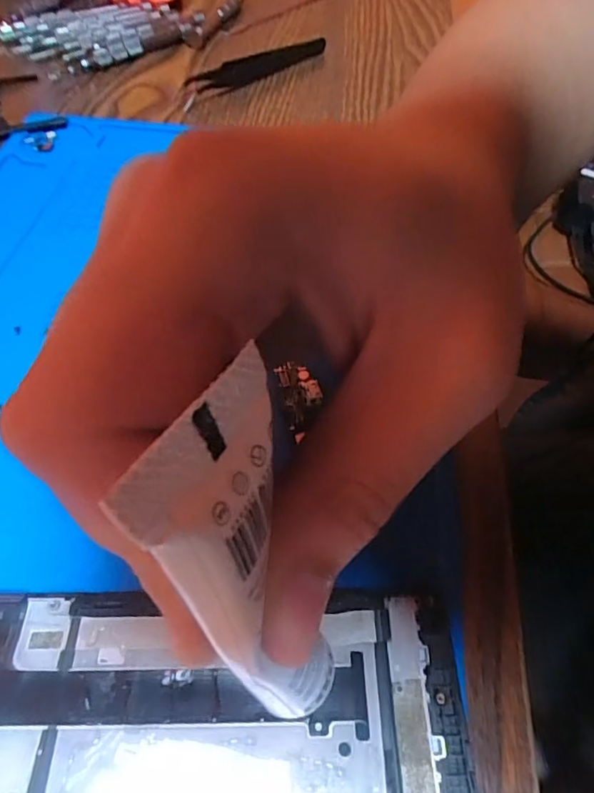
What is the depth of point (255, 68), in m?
0.336
